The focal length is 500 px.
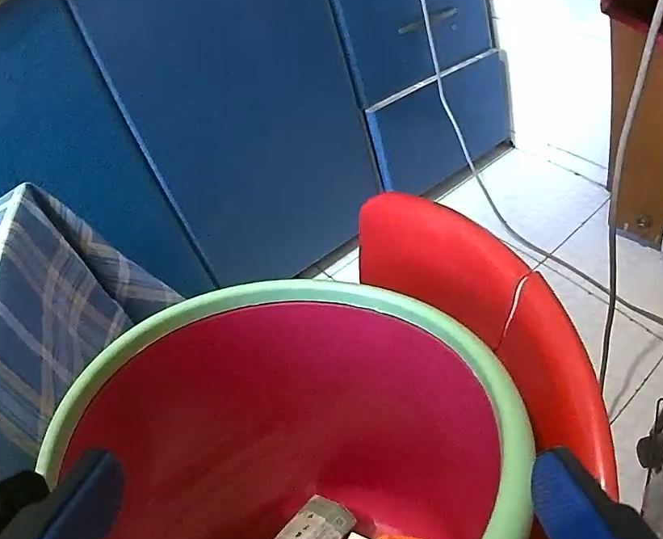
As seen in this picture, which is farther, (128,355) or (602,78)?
(602,78)

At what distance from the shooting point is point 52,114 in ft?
1.93

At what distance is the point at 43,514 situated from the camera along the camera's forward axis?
0.07 m

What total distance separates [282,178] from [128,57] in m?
0.35

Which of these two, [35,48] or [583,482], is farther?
[35,48]

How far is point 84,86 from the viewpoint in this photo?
0.60m

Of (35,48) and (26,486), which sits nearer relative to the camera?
(26,486)

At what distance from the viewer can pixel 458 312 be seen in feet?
0.98

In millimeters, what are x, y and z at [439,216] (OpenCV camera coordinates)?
(68, -34, 305)

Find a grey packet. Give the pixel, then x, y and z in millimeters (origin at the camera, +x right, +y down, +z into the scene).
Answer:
(312, 536), at (-15, 213, 356)

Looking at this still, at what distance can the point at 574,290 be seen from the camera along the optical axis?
2.709ft

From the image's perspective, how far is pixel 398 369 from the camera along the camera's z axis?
28.8cm

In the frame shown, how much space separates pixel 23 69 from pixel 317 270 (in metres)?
0.68

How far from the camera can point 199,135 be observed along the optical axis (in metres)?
0.74

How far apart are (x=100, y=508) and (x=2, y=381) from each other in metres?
0.21

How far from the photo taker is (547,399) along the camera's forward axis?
0.707 feet

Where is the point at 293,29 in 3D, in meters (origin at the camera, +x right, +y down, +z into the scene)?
(-0.060, -0.391, 0.737)

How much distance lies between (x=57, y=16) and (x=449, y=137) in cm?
79.9
